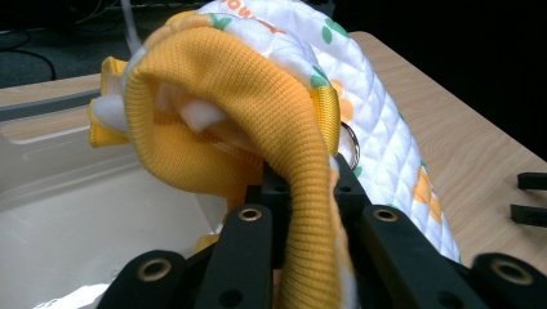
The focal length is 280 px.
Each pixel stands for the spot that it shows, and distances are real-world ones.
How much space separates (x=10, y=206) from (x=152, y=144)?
9.80 inches

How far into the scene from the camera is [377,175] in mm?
121

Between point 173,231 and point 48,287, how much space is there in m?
0.099

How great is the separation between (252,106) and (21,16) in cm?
189.4

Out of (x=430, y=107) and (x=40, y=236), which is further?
(x=430, y=107)

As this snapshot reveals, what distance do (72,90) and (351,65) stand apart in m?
0.360

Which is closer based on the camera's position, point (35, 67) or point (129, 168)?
point (129, 168)

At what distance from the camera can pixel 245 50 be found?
0.084 m

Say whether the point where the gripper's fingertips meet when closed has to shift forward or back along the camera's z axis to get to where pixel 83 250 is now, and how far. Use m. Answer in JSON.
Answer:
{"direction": "forward", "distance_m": 0.124}

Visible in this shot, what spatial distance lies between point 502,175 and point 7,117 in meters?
0.565

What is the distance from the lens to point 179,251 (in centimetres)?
24.9

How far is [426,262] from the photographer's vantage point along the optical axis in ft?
0.181

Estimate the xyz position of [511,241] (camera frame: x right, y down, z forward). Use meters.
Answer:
(0.277, 0.101, 0.323)

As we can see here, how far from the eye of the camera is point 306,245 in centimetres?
7.0

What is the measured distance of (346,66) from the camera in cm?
14.7

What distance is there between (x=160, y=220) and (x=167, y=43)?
21.8 cm

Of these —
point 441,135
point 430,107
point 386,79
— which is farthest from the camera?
point 386,79

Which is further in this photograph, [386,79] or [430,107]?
[386,79]

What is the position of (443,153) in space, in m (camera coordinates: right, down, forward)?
(0.244, -0.001, 0.401)

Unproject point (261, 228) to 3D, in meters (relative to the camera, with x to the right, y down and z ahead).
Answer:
(-0.003, 0.017, 0.066)

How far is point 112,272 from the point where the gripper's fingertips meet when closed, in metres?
0.206

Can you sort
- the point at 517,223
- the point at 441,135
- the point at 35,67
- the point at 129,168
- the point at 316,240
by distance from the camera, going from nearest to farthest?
the point at 316,240
the point at 129,168
the point at 517,223
the point at 441,135
the point at 35,67

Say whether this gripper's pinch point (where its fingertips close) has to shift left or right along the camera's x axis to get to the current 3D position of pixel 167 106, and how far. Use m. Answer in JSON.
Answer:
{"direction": "left", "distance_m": 0.048}

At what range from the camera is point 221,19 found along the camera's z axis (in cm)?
9.5

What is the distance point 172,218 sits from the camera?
10.61 inches

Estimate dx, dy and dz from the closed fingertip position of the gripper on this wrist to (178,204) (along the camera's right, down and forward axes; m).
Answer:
(-0.104, 0.042, 0.166)

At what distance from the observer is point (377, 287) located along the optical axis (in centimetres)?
6.5
